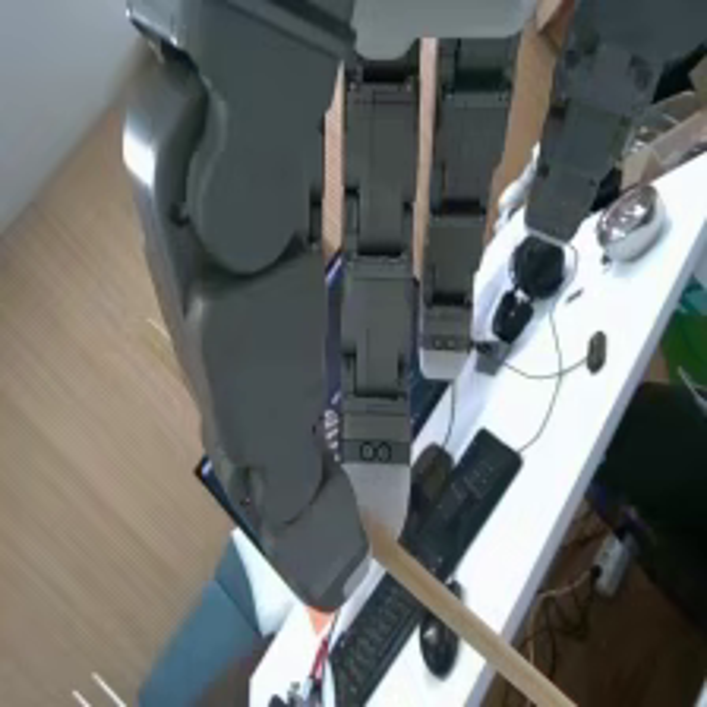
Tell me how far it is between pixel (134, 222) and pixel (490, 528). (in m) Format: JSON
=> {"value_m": 2.46}
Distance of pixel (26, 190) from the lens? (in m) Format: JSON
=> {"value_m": 2.24}
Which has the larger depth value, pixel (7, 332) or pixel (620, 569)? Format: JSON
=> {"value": "pixel (7, 332)"}
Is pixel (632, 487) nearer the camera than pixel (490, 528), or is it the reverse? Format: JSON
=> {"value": "pixel (490, 528)"}
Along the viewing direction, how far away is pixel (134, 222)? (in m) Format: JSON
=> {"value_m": 2.47}
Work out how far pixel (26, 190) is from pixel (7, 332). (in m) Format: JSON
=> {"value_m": 0.58}
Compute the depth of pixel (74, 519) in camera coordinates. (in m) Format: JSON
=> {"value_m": 2.28}
